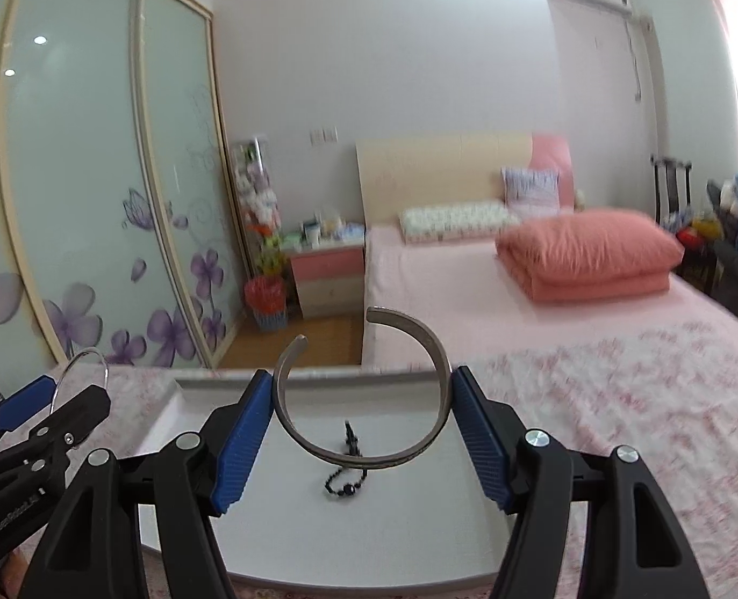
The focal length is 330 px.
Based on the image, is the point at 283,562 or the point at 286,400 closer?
the point at 283,562

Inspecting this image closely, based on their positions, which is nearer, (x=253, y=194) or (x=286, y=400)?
(x=286, y=400)

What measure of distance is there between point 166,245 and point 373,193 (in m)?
1.26

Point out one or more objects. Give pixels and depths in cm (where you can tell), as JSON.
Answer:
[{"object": "small pendant", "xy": [349, 489], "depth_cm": 22.9}, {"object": "broad open cuff", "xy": [445, 390]}]

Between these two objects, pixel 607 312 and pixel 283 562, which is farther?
pixel 607 312

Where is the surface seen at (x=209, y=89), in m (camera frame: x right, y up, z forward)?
(-1.051, 1.382, 1.679)

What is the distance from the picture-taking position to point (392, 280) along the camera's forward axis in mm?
1371

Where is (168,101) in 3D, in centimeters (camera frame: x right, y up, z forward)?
(-104.6, 103.1, 126.7)

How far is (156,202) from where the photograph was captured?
1.26m

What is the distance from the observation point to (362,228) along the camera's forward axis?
2.05 metres

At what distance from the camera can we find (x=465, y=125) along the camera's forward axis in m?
1.88

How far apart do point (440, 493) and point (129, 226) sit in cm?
146.1

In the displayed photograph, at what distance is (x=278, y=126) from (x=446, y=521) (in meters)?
2.24

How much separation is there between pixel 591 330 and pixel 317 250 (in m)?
1.48

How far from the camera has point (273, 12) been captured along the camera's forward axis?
5.040 feet

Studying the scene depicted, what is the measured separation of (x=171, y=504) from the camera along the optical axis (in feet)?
0.17

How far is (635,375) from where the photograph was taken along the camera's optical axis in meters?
0.28

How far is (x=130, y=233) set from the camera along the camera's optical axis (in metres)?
1.12
